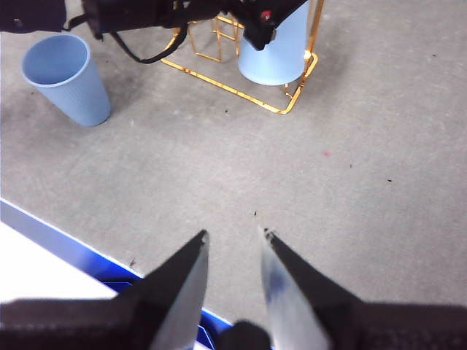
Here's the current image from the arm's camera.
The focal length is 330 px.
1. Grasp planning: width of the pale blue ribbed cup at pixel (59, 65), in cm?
7.4
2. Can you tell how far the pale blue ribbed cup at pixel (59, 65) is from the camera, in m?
0.443
